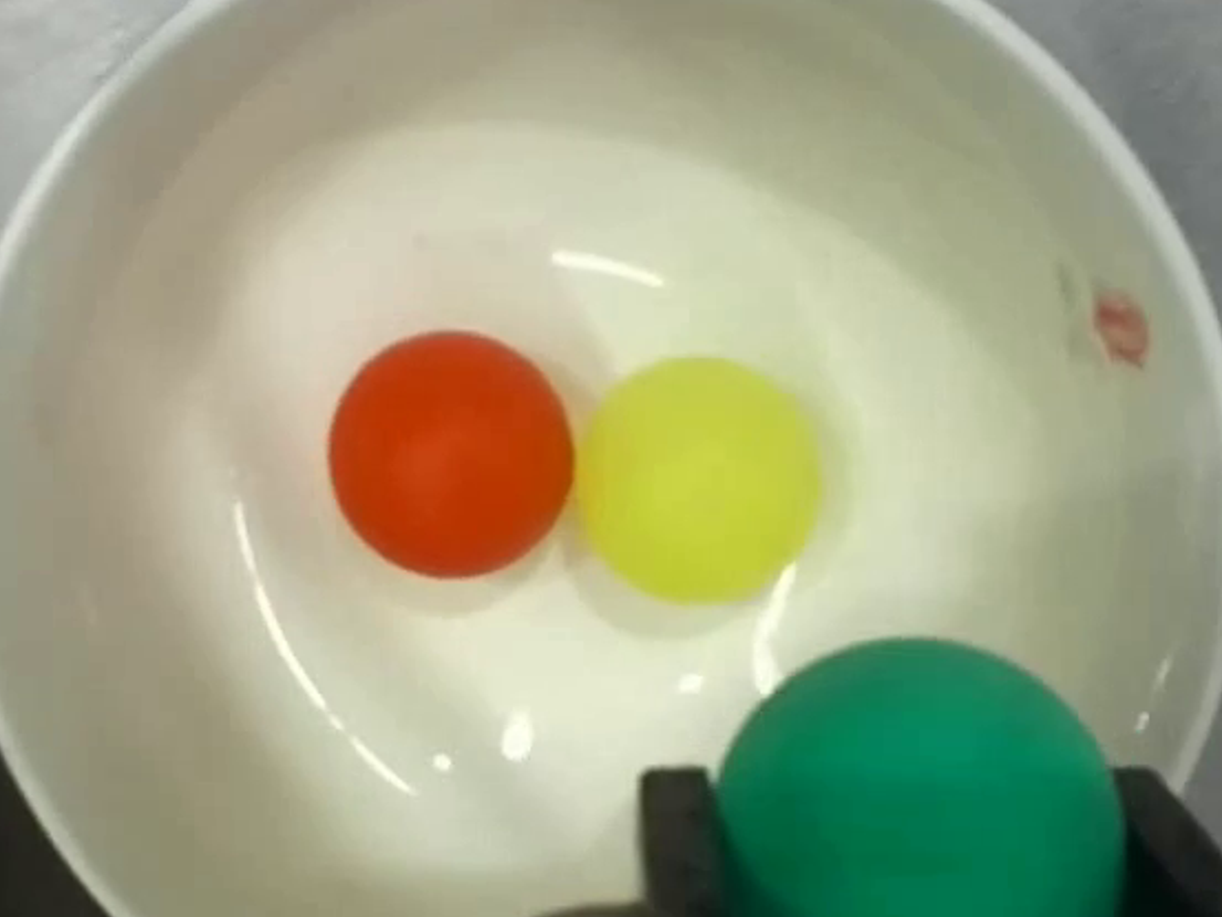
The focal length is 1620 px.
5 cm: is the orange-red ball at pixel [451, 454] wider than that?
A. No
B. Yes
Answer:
A
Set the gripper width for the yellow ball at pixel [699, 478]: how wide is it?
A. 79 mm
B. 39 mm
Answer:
B
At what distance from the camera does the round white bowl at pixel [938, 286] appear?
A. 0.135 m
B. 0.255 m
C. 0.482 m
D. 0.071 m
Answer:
B
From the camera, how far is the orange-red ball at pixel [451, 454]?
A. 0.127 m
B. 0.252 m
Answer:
B
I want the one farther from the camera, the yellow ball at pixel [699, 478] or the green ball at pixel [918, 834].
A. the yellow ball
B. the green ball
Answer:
A
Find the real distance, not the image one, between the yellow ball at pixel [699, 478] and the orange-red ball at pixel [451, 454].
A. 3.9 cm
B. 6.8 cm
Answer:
A
